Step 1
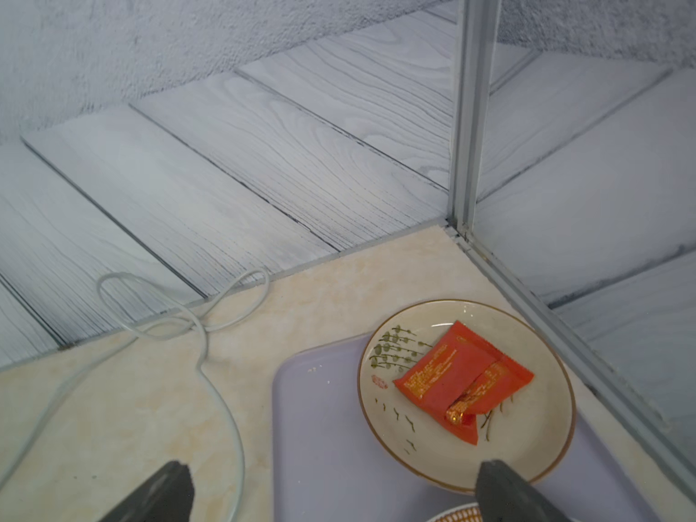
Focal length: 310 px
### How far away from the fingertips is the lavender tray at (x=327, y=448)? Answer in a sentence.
I'd put it at 20.2 cm.

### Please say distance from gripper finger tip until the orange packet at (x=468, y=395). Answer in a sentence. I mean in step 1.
It's 20.2 cm.

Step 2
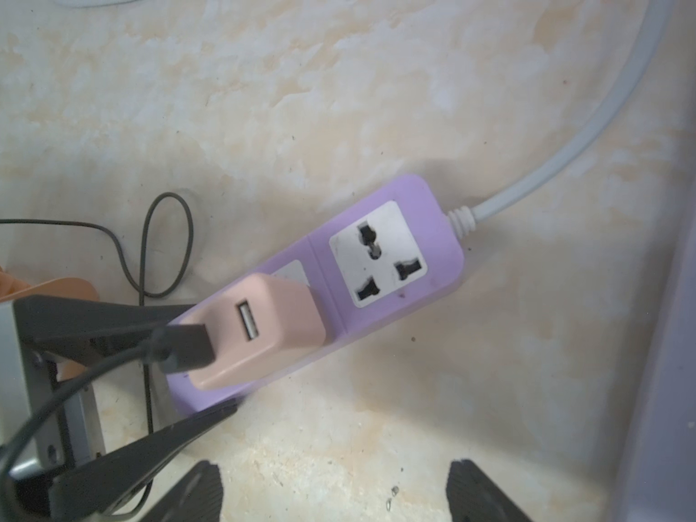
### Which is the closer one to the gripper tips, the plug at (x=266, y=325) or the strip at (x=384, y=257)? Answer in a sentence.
The plug is closer.

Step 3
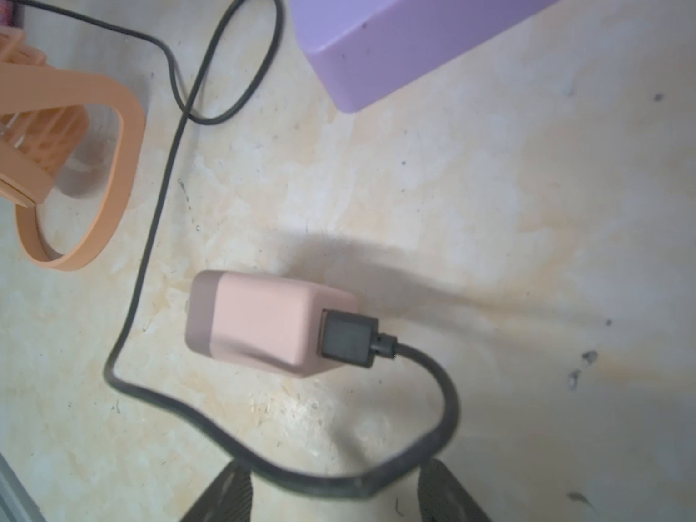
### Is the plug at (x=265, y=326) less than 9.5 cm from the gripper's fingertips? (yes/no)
Yes

